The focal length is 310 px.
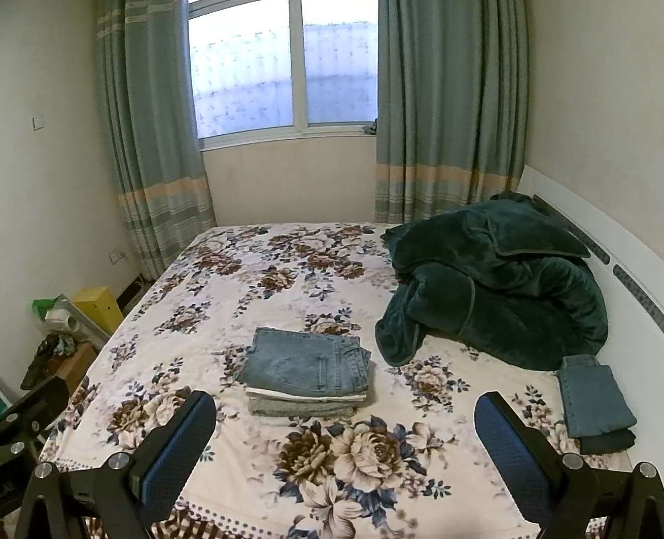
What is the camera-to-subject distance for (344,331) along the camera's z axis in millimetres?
1040

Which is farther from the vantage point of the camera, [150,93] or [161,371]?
[150,93]

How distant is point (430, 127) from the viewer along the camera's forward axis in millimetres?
1571

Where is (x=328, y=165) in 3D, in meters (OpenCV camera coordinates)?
(-0.022, -0.644, 1.853)

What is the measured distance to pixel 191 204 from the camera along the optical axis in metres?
2.034

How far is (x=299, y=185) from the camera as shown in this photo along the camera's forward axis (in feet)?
6.350

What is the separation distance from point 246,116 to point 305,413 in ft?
6.188

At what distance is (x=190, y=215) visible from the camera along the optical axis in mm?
2059

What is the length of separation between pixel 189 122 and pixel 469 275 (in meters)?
1.874

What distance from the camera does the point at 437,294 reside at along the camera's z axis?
90.8 centimetres

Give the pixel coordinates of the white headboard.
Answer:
[661, 315]

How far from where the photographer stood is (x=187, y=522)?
0.469m

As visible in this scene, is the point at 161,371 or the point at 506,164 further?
the point at 506,164

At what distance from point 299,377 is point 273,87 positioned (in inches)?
72.05

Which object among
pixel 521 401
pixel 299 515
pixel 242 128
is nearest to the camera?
pixel 299 515

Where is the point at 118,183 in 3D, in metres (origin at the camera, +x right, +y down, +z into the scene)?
(-1.586, -0.691, 1.871)

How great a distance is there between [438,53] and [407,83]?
0.869 ft

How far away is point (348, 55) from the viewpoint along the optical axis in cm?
165.6
